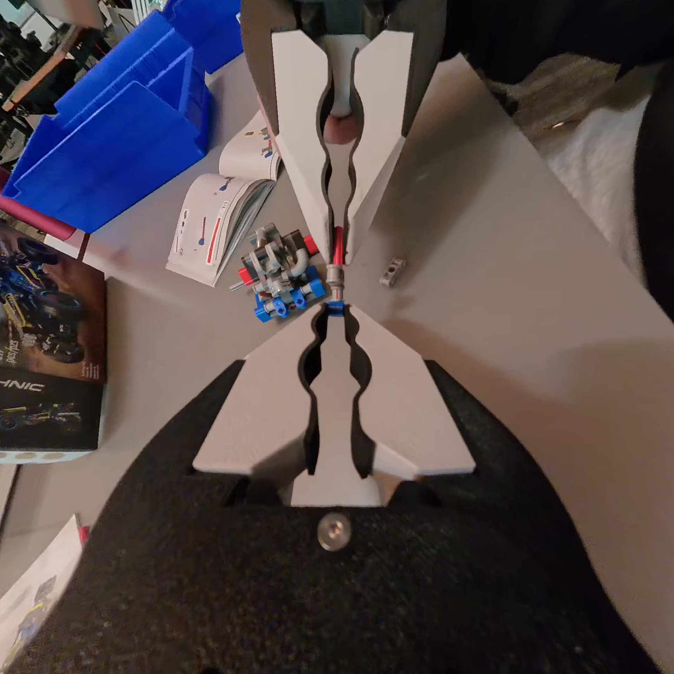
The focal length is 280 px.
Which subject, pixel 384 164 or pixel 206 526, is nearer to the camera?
pixel 206 526

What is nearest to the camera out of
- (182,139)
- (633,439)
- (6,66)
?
(633,439)

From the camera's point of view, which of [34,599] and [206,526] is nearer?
[206,526]

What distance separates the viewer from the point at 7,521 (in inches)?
11.72

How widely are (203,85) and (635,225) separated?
564mm

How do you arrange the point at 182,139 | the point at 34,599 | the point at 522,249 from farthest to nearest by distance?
the point at 182,139, the point at 34,599, the point at 522,249

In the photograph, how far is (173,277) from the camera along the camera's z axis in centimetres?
33.1

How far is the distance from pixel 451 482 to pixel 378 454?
0.055ft

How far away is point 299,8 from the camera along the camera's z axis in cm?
12.7

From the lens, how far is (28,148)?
0.443 m

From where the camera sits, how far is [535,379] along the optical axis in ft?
0.496

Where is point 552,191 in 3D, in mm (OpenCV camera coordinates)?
(139, -94, 183)

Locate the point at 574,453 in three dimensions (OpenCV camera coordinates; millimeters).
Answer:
(113, 55, 134)

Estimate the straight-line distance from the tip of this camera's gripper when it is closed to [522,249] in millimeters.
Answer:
126

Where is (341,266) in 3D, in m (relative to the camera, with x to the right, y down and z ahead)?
(0.002, -0.036, 0.146)

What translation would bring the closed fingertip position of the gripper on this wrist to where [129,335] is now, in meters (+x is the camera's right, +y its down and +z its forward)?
(-0.240, 0.013, 0.174)

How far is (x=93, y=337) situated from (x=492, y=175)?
16.87 inches

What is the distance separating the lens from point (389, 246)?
22.1 cm

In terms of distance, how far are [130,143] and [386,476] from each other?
501 millimetres

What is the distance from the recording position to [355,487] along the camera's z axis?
169 millimetres

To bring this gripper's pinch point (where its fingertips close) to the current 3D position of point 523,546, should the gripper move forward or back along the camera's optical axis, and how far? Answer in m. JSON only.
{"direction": "back", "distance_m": 0.101}

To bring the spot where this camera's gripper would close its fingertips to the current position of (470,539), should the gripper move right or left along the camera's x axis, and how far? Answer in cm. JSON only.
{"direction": "right", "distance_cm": 2.3}

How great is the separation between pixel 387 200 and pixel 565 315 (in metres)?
0.155

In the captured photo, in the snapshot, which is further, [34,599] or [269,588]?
[34,599]

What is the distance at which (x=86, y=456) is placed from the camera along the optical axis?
283 mm

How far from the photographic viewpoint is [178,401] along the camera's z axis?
25.7 cm

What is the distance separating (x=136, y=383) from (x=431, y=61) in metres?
0.343
